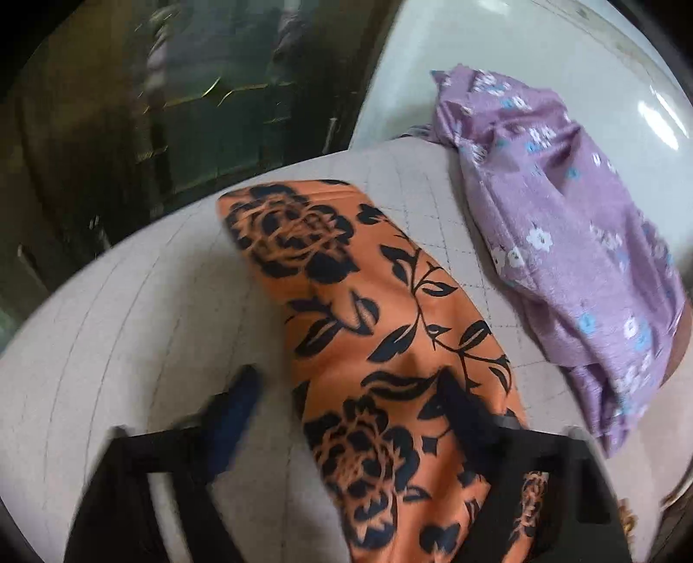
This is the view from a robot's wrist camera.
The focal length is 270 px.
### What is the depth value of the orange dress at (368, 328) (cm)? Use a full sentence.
The distance between the lens and the orange dress at (368, 328) is 13.1 centimeters.

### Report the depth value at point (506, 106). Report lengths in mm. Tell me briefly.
Point (506, 106) has a depth from the camera of 276 millimeters.

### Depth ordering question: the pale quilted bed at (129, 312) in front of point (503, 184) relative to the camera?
yep

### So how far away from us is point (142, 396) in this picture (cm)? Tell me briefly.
In camera coordinates, point (142, 396) has a depth of 9.9 centimeters.

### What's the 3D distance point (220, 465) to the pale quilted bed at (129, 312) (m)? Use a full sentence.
The segment joining point (220, 465) and the pale quilted bed at (129, 312) has a length of 0.112 meters.

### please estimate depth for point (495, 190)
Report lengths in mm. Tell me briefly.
From the lens, point (495, 190) is about 209 millimeters away.

